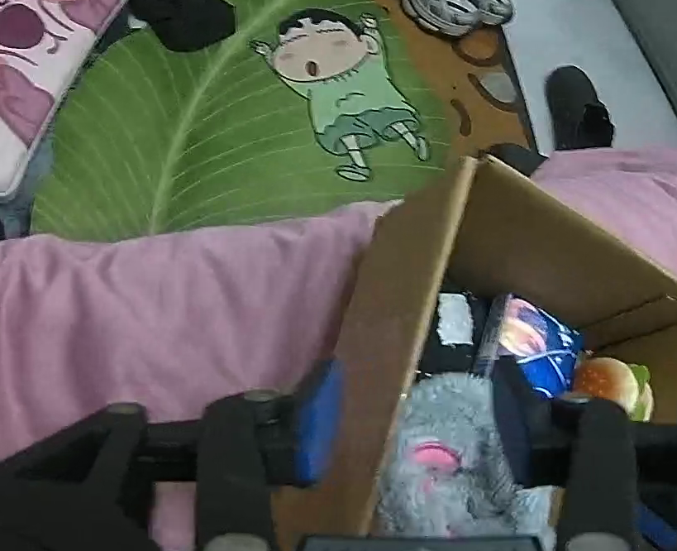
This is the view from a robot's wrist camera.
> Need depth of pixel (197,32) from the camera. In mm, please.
860
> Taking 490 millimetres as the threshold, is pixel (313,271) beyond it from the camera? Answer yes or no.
no
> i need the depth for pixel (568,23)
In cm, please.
125.0
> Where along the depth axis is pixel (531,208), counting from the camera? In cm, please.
24.2
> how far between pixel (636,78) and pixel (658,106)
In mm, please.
85
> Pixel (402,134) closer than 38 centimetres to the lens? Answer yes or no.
no
